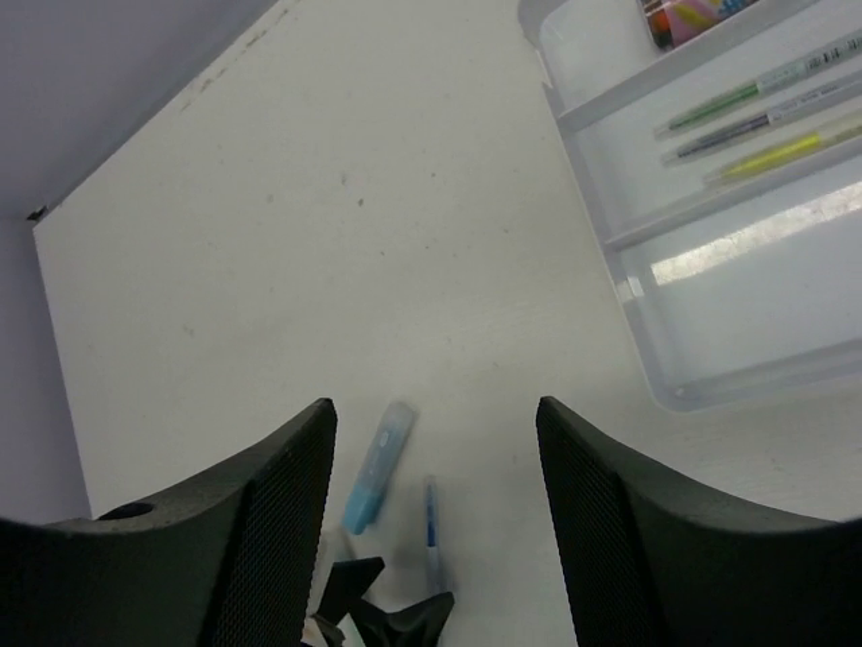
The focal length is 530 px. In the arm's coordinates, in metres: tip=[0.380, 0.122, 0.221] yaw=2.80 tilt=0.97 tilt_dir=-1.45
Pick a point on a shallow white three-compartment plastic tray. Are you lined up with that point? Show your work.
Shallow white three-compartment plastic tray: at (737, 279)
Going straight down, the gripper lands at: (627, 347)
Gap right in the picture ≈ 0.060 m
Gap up in the picture ≈ 0.040 m
Picture right, in the arm's axes = (cos(yaw), sin(yaw)) = (cos(2.80), sin(2.80)) = (-0.942, 0.335)
Picture up, in the arm's axes = (-sin(yaw), cos(yaw)) = (-0.335, -0.942)
Move = gap right × picture right + gap up × picture up = 0.060 × (-0.942, 0.335) + 0.040 × (-0.335, -0.942) = (-0.070, -0.018) m
New position = tip + move = (0.380, 0.122) + (-0.070, -0.018) = (0.310, 0.104) m
Length of the move = √((-0.070)² + (-0.018)²) = 0.072 m
Lined up (within 0.02 m)? 0.072 ≥ 0.02, so no
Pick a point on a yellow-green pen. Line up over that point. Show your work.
Yellow-green pen: at (824, 134)
Going straight down, the gripper lands at: (627, 347)
Gap right in the picture ≈ 0.098 m
Gap up in the picture ≈ 0.113 m
Picture right, in the arm's axes = (cos(yaw), sin(yaw)) = (cos(2.80), sin(2.80)) = (-0.942, 0.335)
Picture up, in the arm's axes = (-sin(yaw), cos(yaw)) = (-0.335, -0.942)
Move = gap right × picture right + gap up × picture up = 0.098 × (-0.942, 0.335) + 0.113 × (-0.335, -0.942) = (-0.130, -0.074) m
New position = tip + move = (0.380, 0.122) + (-0.130, -0.074) = (0.250, 0.048) m
Length of the move = √((-0.130)² + (-0.074)²) = 0.150 m
Already lined up (within 0.02 m)? 0.150 ≥ 0.02, so no
